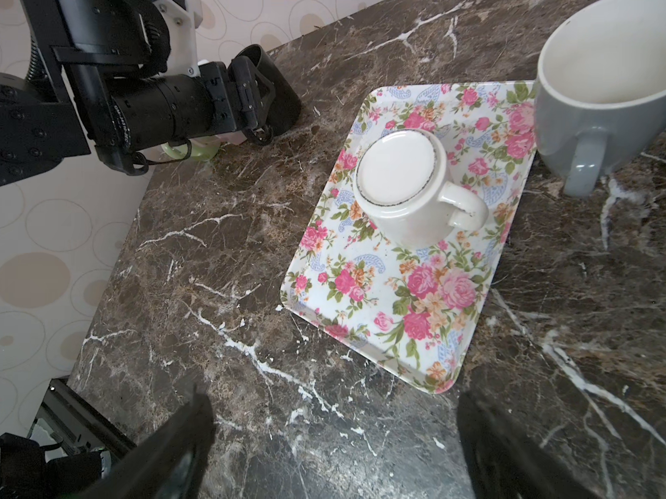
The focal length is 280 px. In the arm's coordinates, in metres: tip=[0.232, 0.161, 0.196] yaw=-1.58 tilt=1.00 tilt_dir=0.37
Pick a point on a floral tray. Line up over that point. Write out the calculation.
Floral tray: pixel (392, 311)
Where the gripper would land: (437, 394)
Offset right in the image ~ -0.036 m
Offset up in the image ~ 0.070 m
Image right, in the arm's axes = (cos(yaw), sin(yaw)) = (cos(-1.58), sin(-1.58)) = (-0.009, -1.000)
Image up, in the arm's axes = (-sin(yaw), cos(yaw)) = (1.000, -0.009)
Move = offset right * image right + offset up * image up = -0.036 * (-0.009, -1.000) + 0.070 * (1.000, -0.009) = (0.070, 0.035) m
Goal = tip + move = (0.232, 0.161) + (0.070, 0.035) = (0.302, 0.196) m
Distance to move = sqrt(0.070**2 + 0.035**2) = 0.078 m
Lined up before moving (within 0.02 m)? 0.078 >= 0.02, so no
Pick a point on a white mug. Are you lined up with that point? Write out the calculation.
White mug: pixel (402, 190)
Where the gripper would land: (437, 394)
Offset right in the image ~ 0.008 m, ignoring height (the point only appears left of the landing spot because of the viewpoint)
Offset up in the image ~ 0.139 m
Image right, in the arm's axes = (cos(yaw), sin(yaw)) = (cos(-1.58), sin(-1.58)) = (-0.009, -1.000)
Image up, in the arm's axes = (-sin(yaw), cos(yaw)) = (1.000, -0.009)
Move = offset right * image right + offset up * image up = 0.008 * (-0.009, -1.000) + 0.139 * (1.000, -0.009) = (0.139, -0.009) m
Goal = tip + move = (0.232, 0.161) + (0.139, -0.009) = (0.371, 0.152) m
Distance to move = sqrt(0.139**2 + (-0.009)**2) = 0.139 m
Lined up (within 0.02 m)? 0.139 >= 0.02, so no
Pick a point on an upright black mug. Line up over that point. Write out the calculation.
Upright black mug: pixel (284, 102)
Where the gripper would land: (437, 394)
Offset right in the image ~ -0.169 m
Offset up in the image ~ 0.385 m
Image right, in the arm's axes = (cos(yaw), sin(yaw)) = (cos(-1.58), sin(-1.58)) = (-0.009, -1.000)
Image up, in the arm's axes = (-sin(yaw), cos(yaw)) = (1.000, -0.009)
Move = offset right * image right + offset up * image up = -0.169 * (-0.009, -1.000) + 0.385 * (1.000, -0.009) = (0.387, 0.166) m
Goal = tip + move = (0.232, 0.161) + (0.387, 0.166) = (0.619, 0.327) m
Distance to move = sqrt(0.387**2 + 0.166**2) = 0.421 m
Lined up before moving (within 0.02 m)? 0.421 >= 0.02, so no
